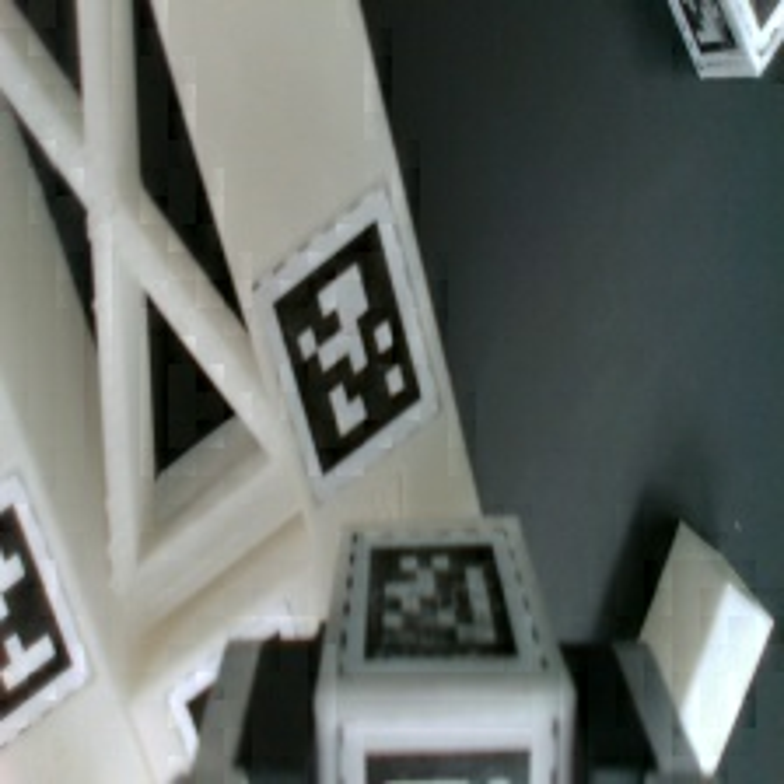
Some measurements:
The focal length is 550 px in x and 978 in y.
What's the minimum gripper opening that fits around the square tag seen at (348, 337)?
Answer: Around 2.4 cm
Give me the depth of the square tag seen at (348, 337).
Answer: Around 9.5 cm
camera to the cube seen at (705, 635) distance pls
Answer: Around 19.2 cm
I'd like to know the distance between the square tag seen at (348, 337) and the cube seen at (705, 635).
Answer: Around 15.9 cm
